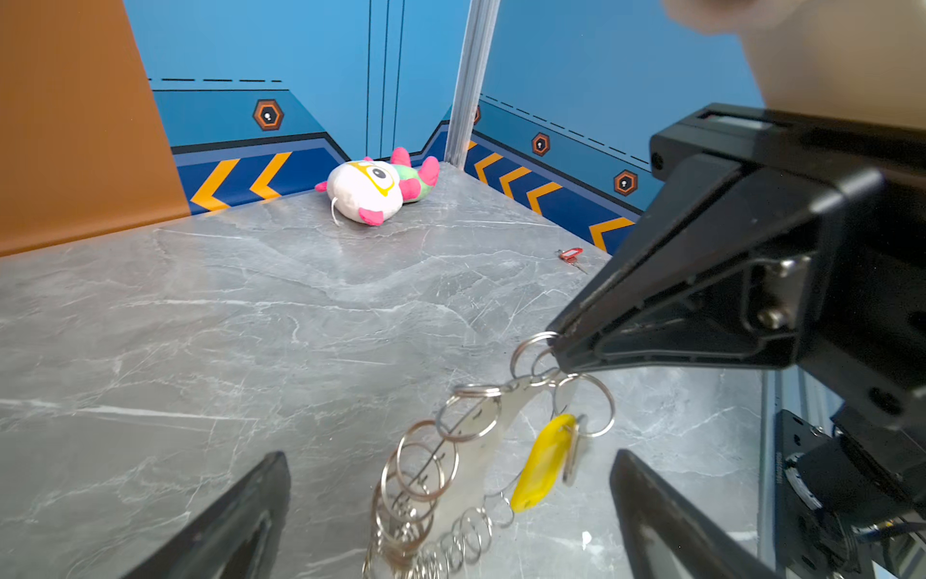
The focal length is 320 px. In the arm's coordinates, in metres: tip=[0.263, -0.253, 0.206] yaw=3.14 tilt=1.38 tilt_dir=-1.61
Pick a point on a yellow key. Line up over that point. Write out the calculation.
Yellow key: at (543, 463)
Going straight down, the gripper lands: below the picture
Offset right in the picture ≈ 0.044 m
Offset up in the picture ≈ 0.017 m
Picture right, in the arm's axes = (cos(yaw), sin(yaw)) = (cos(3.14), sin(3.14)) = (-1.000, 0.002)
Picture up, in the arm's axes = (-sin(yaw), cos(yaw)) = (-0.002, -1.000)
Move = offset right × picture right + offset up × picture up = 0.044 × (-1.000, 0.002) + 0.017 × (-0.002, -1.000) = (-0.044, -0.017) m
New position = tip + move = (0.263, -0.253) + (-0.044, -0.017) = (0.219, -0.270) m
Distance to move = √((-0.044)² + (-0.017)²) = 0.047 m
Lined up to begin with (within 0.02 m)? 0.047 ≥ 0.02, so no
